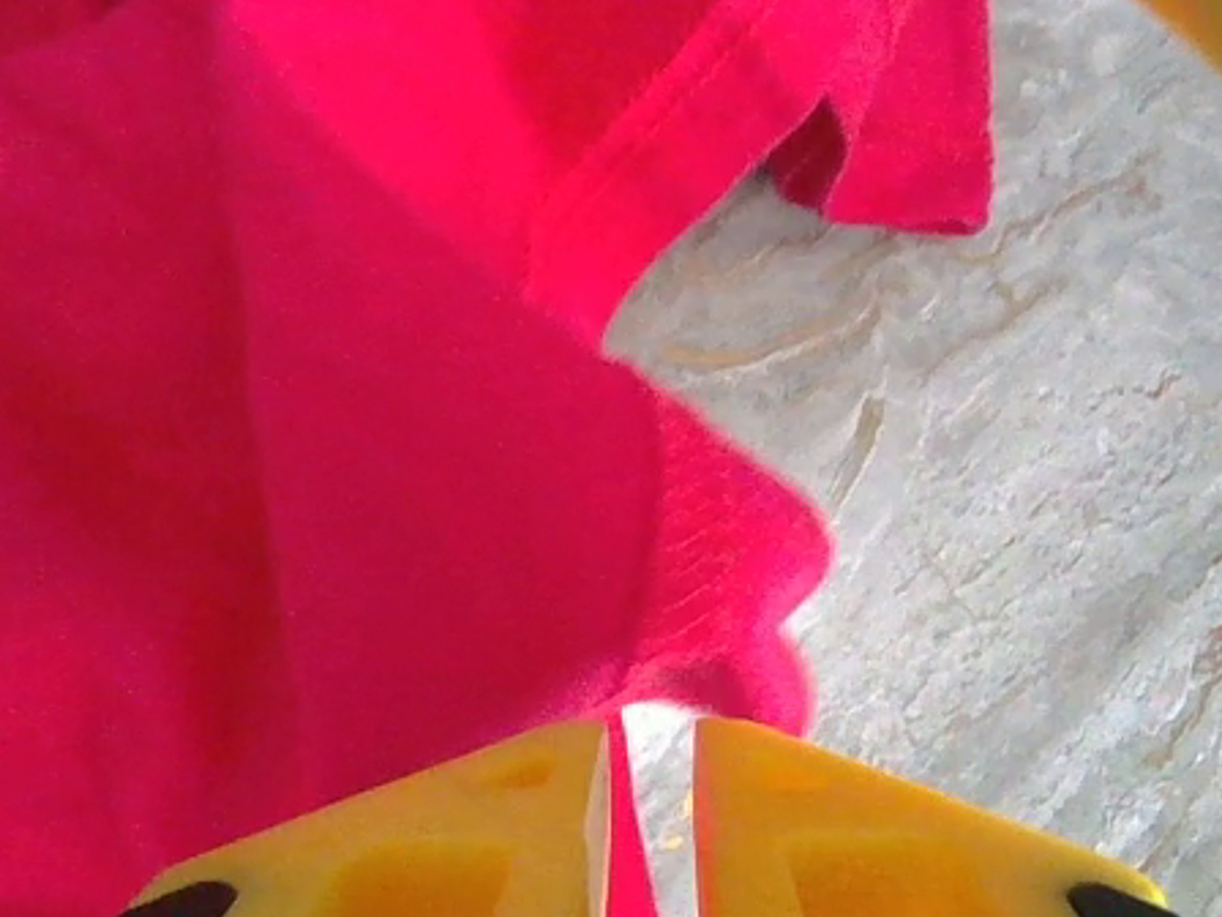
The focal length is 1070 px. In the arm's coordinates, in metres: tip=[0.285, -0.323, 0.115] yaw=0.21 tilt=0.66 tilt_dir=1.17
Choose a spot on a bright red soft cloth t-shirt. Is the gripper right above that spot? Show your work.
Bright red soft cloth t-shirt: pixel (383, 132)
Spot straight below the gripper: (566, 725)
Offset right in the image ~ -0.017 m
Offset up in the image ~ 0.067 m
Image right, in the arm's axes = (cos(yaw), sin(yaw)) = (cos(0.21), sin(0.21)) = (0.978, 0.208)
Image up, in the arm's axes = (-sin(yaw), cos(yaw)) = (-0.208, 0.978)
Move = offset right * image right + offset up * image up = -0.017 * (0.978, 0.208) + 0.067 * (-0.208, 0.978) = (-0.031, 0.062) m
Target = tip + move = (0.285, -0.323) + (-0.031, 0.062) = (0.254, -0.261) m
Distance to move = sqrt((-0.031)**2 + 0.062**2) = 0.069 m
Lined up (within 0.02 m)? 0.069 >= 0.02, so no
